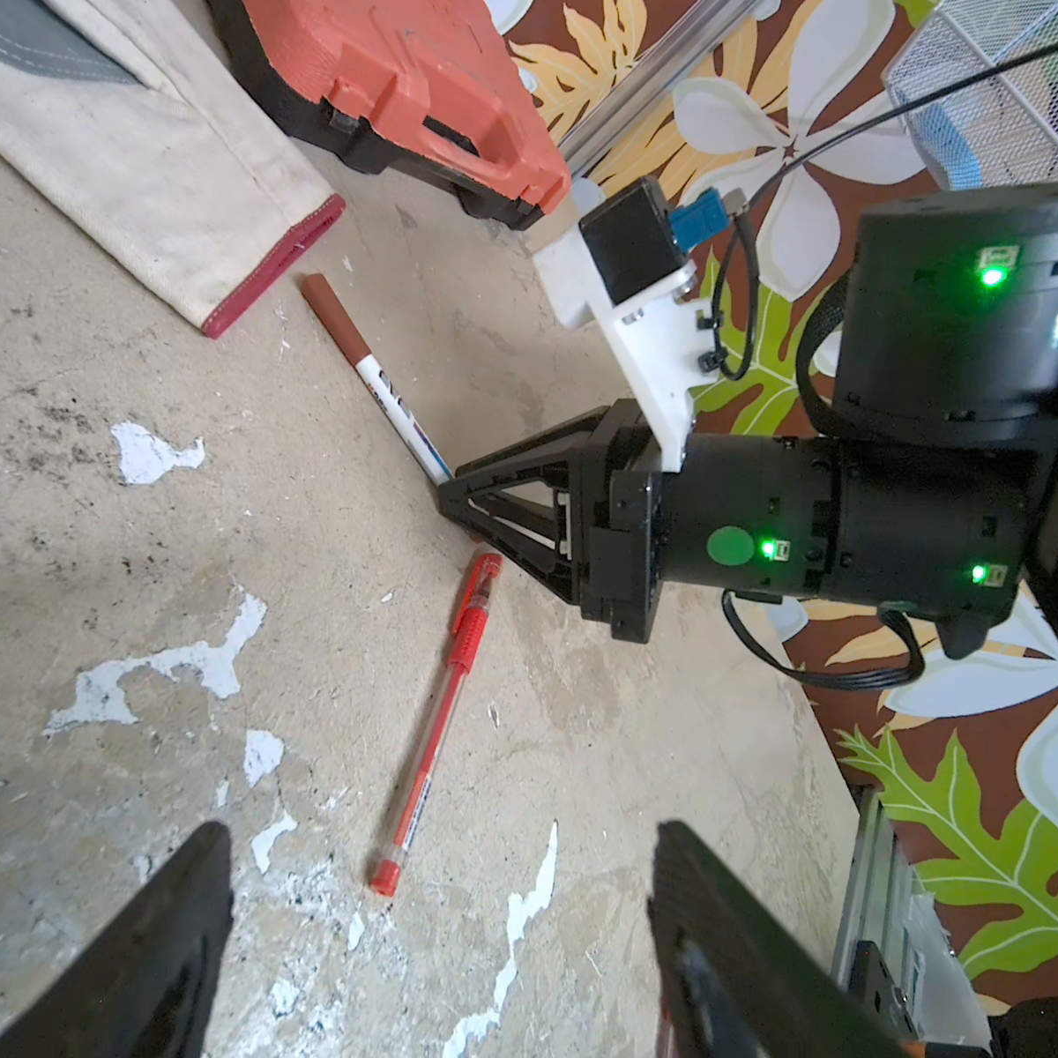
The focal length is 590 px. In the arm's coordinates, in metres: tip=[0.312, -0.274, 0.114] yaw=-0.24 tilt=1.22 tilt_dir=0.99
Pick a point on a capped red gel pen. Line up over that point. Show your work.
Capped red gel pen: pixel (431, 726)
Where the gripper would land: (187, 903)
Error right in the image: about 0.079 m
Error up in the image: about 0.060 m
Image right, in the arm's axes = (cos(yaw), sin(yaw)) = (cos(-0.24), sin(-0.24)) = (0.971, -0.238)
Image up, in the arm's axes = (-sin(yaw), cos(yaw)) = (0.238, 0.971)
Move = error right * image right + error up * image up = 0.079 * (0.971, -0.238) + 0.060 * (0.238, 0.971) = (0.091, 0.039) m
Target = tip + move = (0.312, -0.274) + (0.091, 0.039) = (0.403, -0.235) m
Distance to move = sqrt(0.091^2 + 0.039^2) = 0.099 m
Lined up before the move (within 0.02 m)? 0.099 >= 0.02, so no
